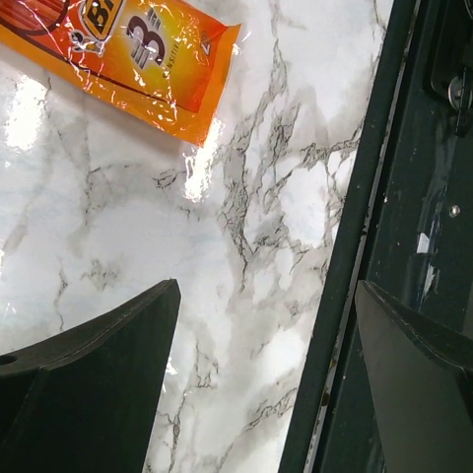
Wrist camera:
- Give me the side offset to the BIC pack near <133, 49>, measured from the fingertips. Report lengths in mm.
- Roughly 64 mm left for the BIC pack near <133, 49>.
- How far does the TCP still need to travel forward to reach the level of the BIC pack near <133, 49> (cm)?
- About 10.2 cm, forward only.
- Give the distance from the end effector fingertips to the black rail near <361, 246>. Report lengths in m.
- approx 0.159 m
